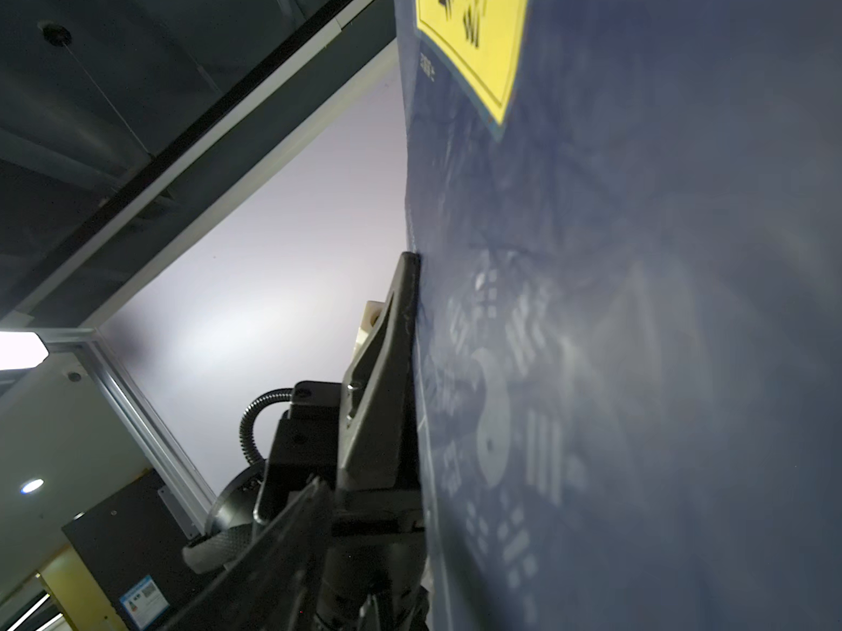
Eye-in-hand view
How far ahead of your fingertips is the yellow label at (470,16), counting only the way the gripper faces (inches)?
~1.4 inches
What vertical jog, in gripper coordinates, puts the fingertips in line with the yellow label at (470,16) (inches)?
up: 4.1 inches
